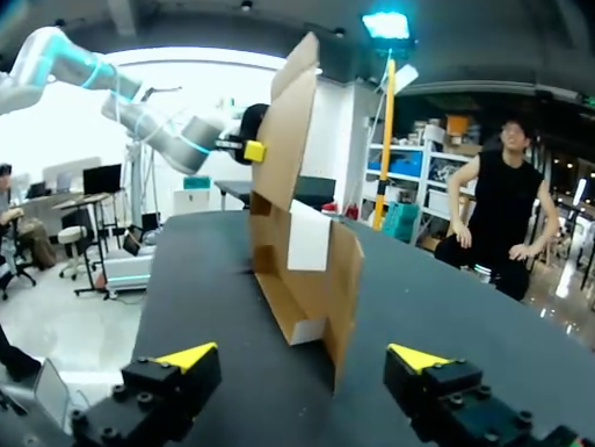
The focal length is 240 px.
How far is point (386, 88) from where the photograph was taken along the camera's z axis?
1.077 metres

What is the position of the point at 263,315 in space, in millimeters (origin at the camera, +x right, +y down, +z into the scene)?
(-43, 115, 290)

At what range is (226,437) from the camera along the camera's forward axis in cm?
12.1

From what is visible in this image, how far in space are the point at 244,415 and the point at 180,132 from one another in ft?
1.957

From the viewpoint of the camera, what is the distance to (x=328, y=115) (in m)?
3.640

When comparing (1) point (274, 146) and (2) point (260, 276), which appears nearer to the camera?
(1) point (274, 146)

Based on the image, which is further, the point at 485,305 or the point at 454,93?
the point at 454,93

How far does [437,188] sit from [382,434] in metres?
3.050

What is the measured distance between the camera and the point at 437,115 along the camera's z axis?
112.92 inches

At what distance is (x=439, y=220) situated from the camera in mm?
2764

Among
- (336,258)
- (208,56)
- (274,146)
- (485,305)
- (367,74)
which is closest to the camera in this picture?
(336,258)

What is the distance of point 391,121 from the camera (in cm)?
108.6

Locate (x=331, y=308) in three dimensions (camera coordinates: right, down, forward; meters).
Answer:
(0.033, 0.081, 0.223)

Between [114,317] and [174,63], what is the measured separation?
10.228 feet

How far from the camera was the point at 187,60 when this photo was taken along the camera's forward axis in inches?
99.49

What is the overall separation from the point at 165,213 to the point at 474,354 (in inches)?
128.19

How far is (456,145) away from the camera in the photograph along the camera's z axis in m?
2.245

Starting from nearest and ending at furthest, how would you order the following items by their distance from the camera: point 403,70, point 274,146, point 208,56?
point 274,146, point 403,70, point 208,56

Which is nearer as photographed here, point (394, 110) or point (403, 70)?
point (403, 70)

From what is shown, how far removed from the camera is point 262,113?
383 millimetres

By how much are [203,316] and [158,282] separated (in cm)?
12.4

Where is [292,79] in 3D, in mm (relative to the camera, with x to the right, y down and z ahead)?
(-6, -166, 244)

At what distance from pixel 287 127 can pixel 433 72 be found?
3.696m
